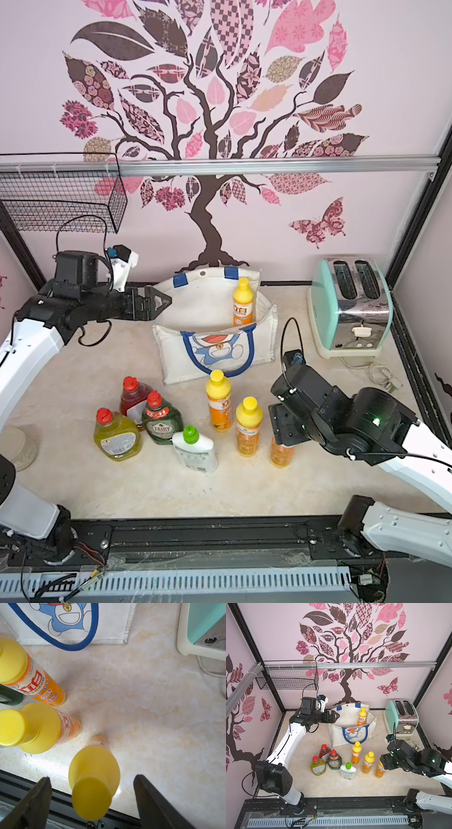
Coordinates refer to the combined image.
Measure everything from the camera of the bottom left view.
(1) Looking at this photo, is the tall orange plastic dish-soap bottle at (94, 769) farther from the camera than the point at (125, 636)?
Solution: No.
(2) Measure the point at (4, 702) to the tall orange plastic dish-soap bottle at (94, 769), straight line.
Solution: About 32.0cm apart.
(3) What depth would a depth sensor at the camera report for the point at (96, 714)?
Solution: Maybe 33.6cm.
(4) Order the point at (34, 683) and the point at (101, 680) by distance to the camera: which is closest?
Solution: Going with the point at (34, 683).
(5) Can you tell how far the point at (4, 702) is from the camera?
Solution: Roughly 27.8cm from the viewpoint.
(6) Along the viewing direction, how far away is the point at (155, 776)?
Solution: The depth is 33.8cm.
